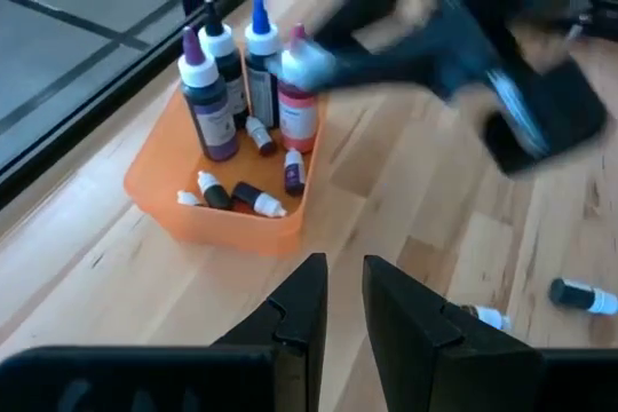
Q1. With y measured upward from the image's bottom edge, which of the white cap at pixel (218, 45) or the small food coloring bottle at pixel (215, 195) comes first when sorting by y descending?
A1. The white cap

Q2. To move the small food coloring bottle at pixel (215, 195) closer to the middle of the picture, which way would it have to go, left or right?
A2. Right

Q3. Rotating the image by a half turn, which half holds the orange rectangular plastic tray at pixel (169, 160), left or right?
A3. Right

